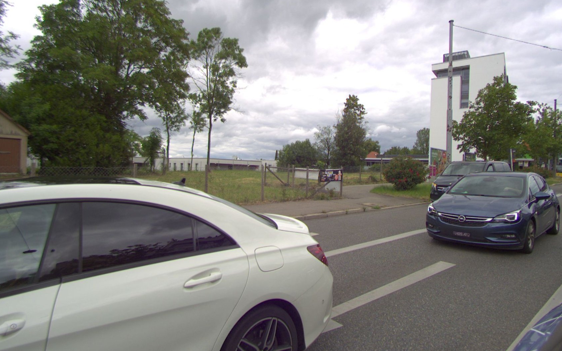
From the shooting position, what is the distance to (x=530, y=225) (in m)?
5.82

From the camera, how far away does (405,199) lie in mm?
15031

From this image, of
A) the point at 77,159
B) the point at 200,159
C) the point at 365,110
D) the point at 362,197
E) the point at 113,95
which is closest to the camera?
the point at 362,197

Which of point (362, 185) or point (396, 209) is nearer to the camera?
point (396, 209)

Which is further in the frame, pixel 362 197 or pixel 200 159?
pixel 200 159

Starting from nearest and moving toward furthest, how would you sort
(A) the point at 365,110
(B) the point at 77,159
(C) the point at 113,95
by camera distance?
1. (B) the point at 77,159
2. (C) the point at 113,95
3. (A) the point at 365,110

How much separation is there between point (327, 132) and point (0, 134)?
48027 millimetres

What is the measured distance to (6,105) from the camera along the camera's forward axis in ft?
62.9

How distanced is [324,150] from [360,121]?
1140 cm

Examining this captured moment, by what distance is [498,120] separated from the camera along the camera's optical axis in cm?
2619

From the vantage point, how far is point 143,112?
23.5 m

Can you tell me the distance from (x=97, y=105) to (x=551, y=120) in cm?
5362

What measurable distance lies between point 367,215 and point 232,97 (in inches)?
962

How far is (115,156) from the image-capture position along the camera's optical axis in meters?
23.1

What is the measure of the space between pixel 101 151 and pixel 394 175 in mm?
18594

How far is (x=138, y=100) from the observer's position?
28.5 meters

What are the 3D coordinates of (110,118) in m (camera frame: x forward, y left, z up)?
(24.66, 12.86, 4.15)

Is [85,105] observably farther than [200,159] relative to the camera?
No

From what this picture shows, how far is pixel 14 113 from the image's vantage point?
1922cm

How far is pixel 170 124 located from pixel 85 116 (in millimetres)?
16224

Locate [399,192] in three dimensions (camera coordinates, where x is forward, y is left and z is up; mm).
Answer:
(17028, -6072, -840)

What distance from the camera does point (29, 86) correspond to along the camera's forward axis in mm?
20336

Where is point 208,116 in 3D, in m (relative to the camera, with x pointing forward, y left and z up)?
(34.12, 7.50, 5.96)
